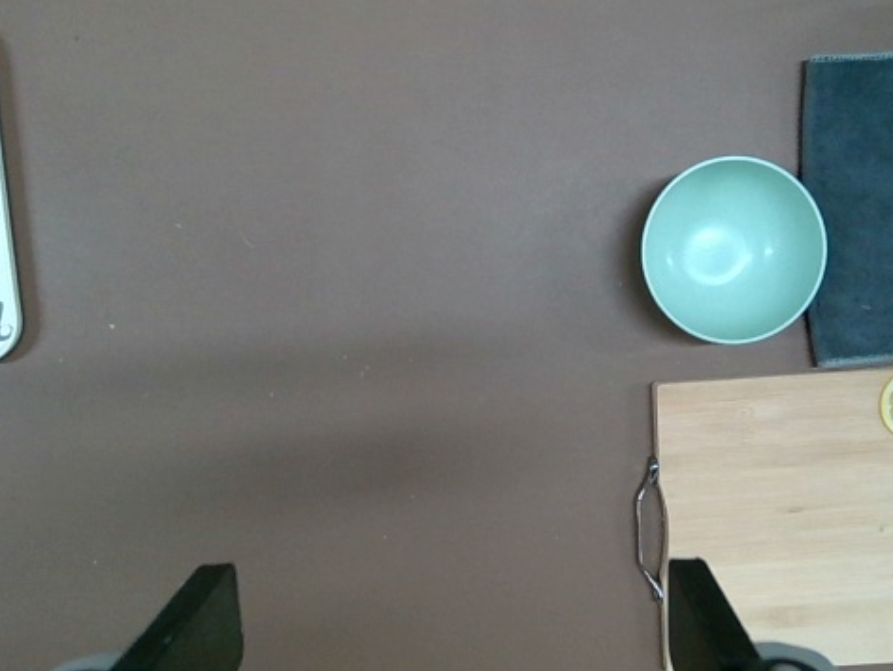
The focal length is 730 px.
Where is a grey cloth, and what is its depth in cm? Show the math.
Location: (878, 114)
Edge pixels: (878, 55), (886, 360)
Apparent size = √((886 − 878)² + (360 − 55)²) = 305 px
Physical size ≈ 23.7 cm
Depth = focal length × physical size ÷ apparent size = 730 × 23.7 ÷ 305 = 56.7 cm
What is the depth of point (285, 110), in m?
0.559
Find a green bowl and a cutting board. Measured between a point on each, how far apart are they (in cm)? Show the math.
Green bowl: at (735, 232), depth ≈ 55.6 cm
Cutting board: at (824, 521), depth ≈ 57.0 cm
Difference across the image ≈ 23.7 cm
Depth difference = 57.0 − 55.6 = 1.4 cm
Total distance = √(difference across the image² + depth difference²) = √(23.7² + 1.4²) = 23.7 cm
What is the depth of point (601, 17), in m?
0.558
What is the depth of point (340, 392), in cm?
57.2
